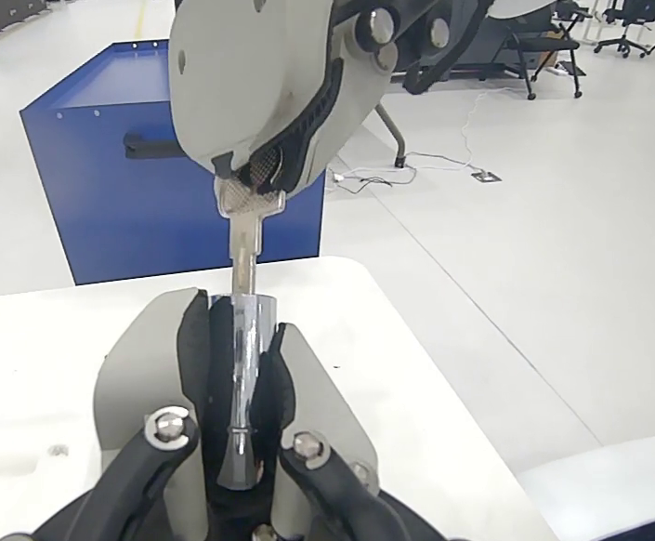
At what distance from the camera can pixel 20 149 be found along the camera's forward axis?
8.801 feet

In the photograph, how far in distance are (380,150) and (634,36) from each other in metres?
4.65

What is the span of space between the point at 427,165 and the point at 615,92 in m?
2.68

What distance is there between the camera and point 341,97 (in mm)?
121

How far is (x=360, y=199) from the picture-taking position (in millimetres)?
2327

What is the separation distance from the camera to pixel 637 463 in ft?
2.42

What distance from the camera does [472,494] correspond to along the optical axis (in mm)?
372

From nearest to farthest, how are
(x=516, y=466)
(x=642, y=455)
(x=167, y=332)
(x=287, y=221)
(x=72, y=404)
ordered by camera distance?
(x=167, y=332), (x=72, y=404), (x=287, y=221), (x=642, y=455), (x=516, y=466)

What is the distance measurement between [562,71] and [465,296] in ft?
13.71

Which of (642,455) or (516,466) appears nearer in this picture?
(642,455)

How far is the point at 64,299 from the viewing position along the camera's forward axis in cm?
54.9

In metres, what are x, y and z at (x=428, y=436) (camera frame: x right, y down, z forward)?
(0.095, 0.154, 0.421)

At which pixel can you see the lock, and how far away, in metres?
(243, 394), 0.110 metres

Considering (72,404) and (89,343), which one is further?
(89,343)

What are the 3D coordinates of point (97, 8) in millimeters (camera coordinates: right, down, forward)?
(-3108, -3606, 5963)

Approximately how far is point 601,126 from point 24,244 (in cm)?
374.1

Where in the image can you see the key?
[247, 244]

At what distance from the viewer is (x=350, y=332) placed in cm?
54.1

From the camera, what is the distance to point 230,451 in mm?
106
